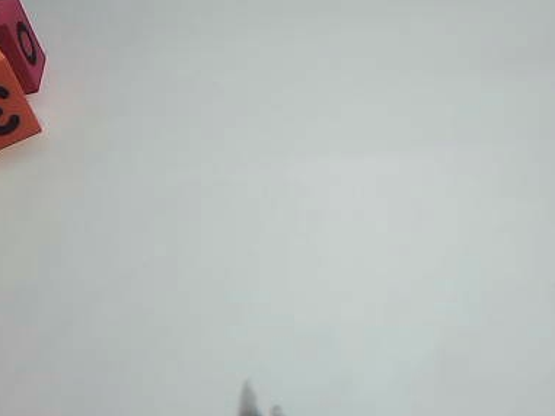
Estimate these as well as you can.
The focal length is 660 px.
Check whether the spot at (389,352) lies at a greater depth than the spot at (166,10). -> No.
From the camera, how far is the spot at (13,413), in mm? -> 255 millimetres.
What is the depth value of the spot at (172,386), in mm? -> 250 millimetres.
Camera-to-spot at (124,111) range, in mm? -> 412 millimetres.
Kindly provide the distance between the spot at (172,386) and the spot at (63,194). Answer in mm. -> 149 millimetres.
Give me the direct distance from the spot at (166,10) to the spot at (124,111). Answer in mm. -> 144 millimetres.
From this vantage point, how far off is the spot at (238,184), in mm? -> 334 millimetres.
